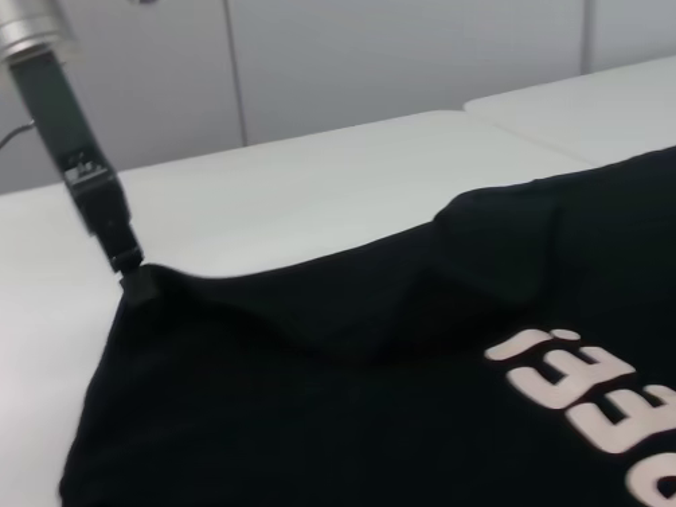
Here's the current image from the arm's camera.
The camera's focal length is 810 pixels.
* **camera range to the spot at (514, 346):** 0.421 m.
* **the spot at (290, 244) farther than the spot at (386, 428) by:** 0.196 m.
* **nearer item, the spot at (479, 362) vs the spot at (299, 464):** The spot at (299, 464).
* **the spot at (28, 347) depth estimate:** 0.480 m.
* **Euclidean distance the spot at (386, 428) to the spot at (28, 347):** 0.228 m.
